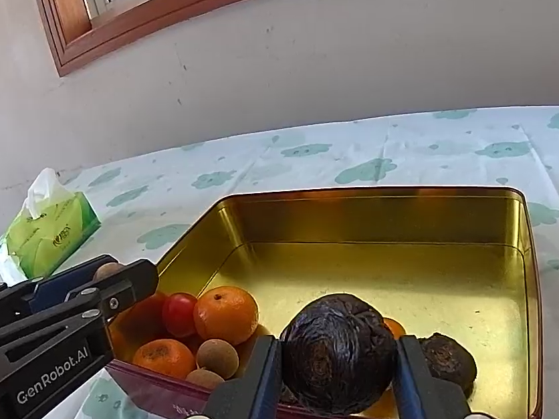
open gripper how much for the dark wrinkled fruit @ (340, 354), in mm? 33
distance from the smaller orange @ (169, 357) to the dark wrinkled fruit @ (340, 354), in mm? 153
From the camera's point of view, which is nearer: the smaller orange @ (169, 357) or the dark wrinkled fruit @ (340, 354)? dark wrinkled fruit
